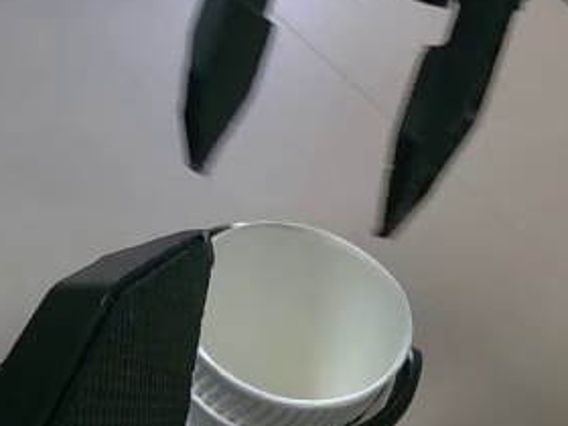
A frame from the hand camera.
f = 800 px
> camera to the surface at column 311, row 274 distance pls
About 26.6cm.
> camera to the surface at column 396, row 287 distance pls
About 25.0cm.
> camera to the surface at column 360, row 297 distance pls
About 26.1cm.
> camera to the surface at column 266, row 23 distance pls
About 24.3cm.
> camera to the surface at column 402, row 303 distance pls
About 24.7cm.
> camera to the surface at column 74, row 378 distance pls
About 7.0cm.
